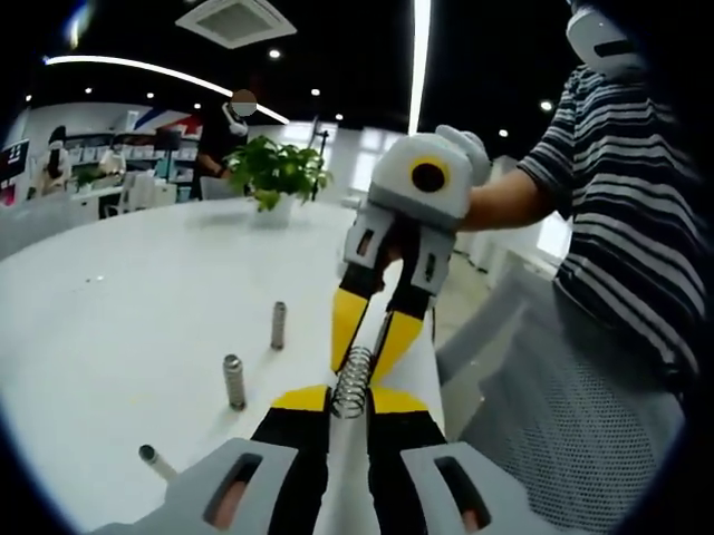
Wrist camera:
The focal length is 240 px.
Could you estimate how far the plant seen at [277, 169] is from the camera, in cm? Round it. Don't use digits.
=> Seventy-two centimetres
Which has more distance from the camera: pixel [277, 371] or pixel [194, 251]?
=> Pixel [194, 251]
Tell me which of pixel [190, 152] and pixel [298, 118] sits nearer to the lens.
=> Pixel [190, 152]
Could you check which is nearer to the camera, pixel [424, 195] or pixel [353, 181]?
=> Pixel [424, 195]
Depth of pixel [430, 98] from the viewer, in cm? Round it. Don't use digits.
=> Two hundred ninety-five centimetres
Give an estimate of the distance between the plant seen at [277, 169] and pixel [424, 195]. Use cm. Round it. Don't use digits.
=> Seventy-one centimetres
